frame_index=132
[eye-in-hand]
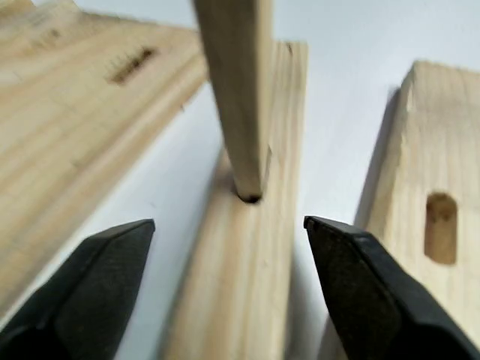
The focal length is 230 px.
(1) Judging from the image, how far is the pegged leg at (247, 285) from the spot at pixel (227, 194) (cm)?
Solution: 4.0 centimeters
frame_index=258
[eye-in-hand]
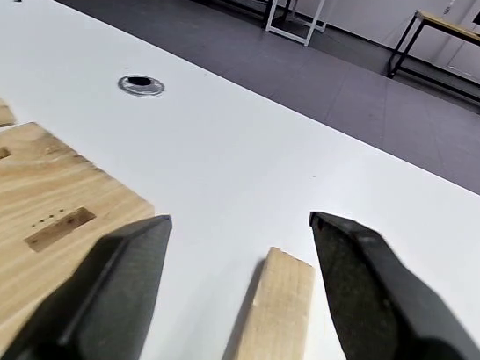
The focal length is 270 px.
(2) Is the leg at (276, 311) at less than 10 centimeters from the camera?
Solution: no
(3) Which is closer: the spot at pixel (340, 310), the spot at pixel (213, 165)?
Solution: the spot at pixel (340, 310)
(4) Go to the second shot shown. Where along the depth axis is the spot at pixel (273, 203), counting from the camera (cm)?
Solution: 25.6 centimeters
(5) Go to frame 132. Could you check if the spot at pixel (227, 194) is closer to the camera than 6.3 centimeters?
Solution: no
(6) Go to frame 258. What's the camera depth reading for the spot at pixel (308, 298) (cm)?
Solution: 16.1 centimeters
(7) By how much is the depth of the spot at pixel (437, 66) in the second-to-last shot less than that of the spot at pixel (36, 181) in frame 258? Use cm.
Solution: 4.3 centimeters
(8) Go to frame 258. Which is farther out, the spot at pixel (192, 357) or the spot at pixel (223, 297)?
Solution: the spot at pixel (223, 297)
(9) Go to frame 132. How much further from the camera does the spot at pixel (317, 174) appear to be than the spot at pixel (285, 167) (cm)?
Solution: 2.2 centimeters
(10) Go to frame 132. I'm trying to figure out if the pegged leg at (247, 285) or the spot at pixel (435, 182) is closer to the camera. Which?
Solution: the pegged leg at (247, 285)
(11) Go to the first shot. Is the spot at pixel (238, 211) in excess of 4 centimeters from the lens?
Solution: yes
